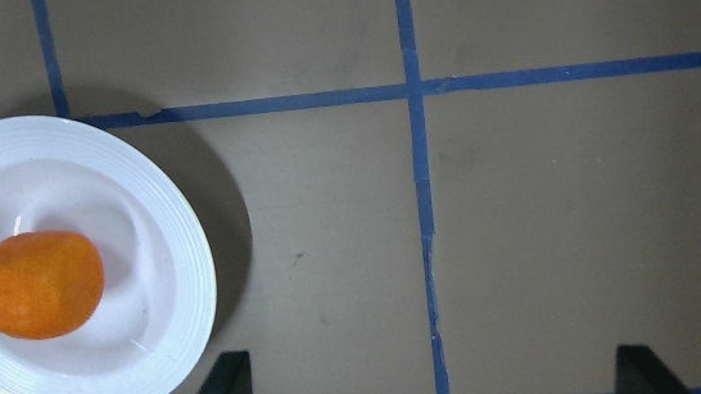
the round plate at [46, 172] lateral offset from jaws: left: 9.7 in
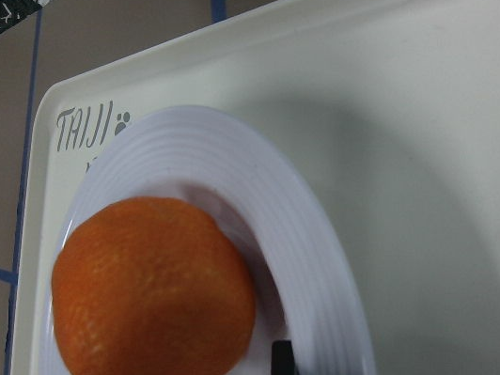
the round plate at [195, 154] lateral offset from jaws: left: 1.7 in
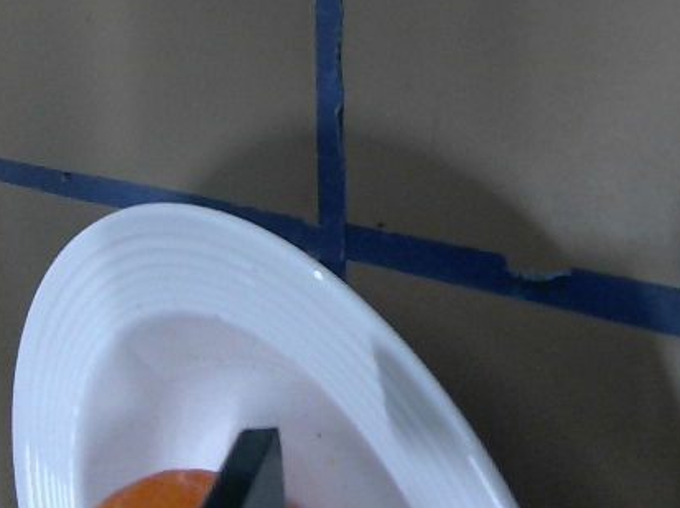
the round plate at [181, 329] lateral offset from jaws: left: 3.3 in
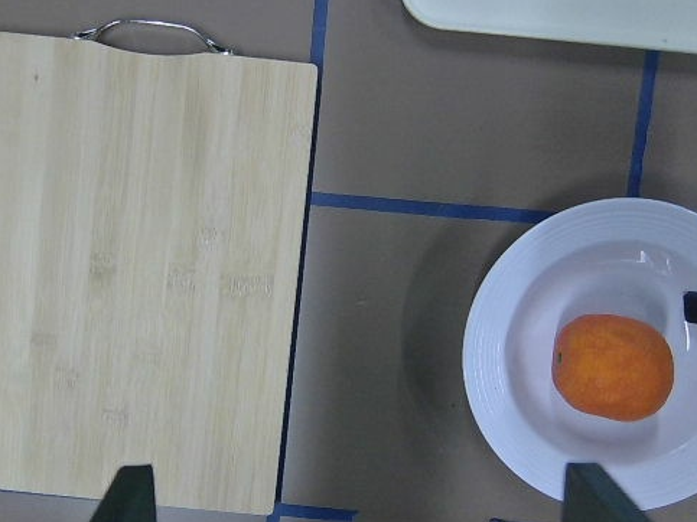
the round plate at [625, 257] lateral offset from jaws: right: 8.6 in
